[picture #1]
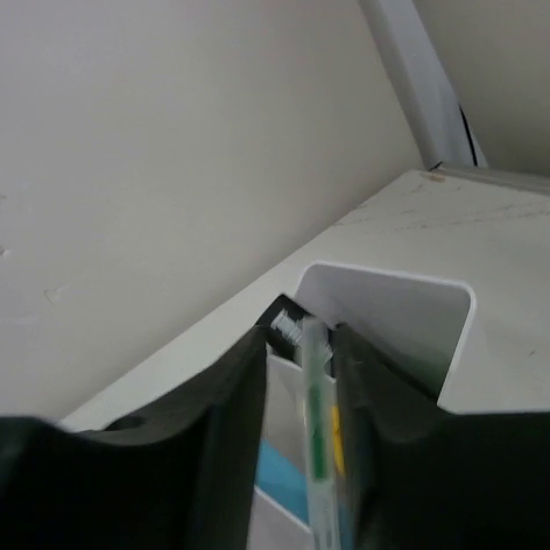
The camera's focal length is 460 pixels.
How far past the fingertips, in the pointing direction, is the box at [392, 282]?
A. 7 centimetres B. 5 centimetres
B

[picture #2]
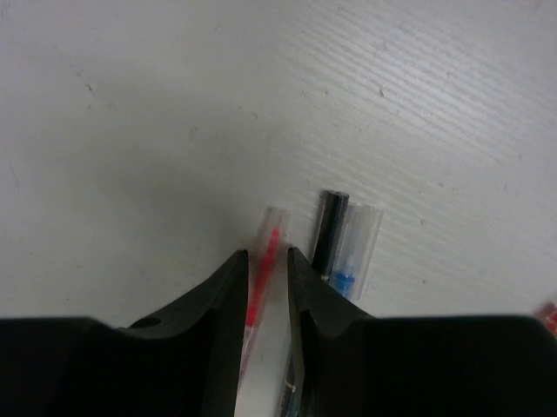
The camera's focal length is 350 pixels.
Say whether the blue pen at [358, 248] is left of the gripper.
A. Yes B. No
B

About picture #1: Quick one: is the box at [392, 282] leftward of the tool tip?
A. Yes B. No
B

